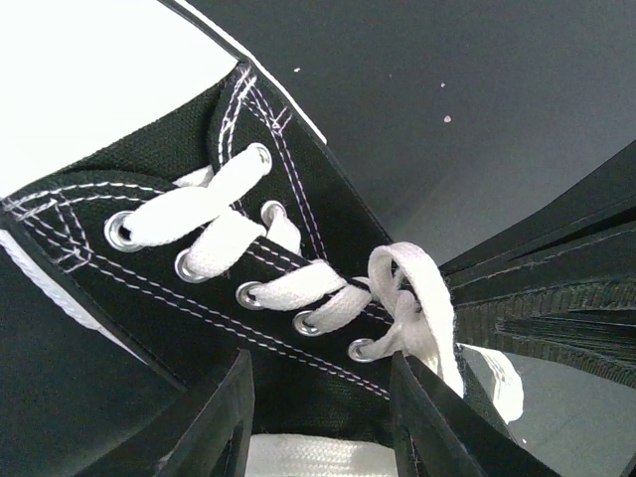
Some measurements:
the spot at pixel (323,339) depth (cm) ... 11
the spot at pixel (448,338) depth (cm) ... 9
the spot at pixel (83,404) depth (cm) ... 11
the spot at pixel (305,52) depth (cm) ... 16
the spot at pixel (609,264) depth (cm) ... 7
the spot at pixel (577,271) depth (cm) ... 7
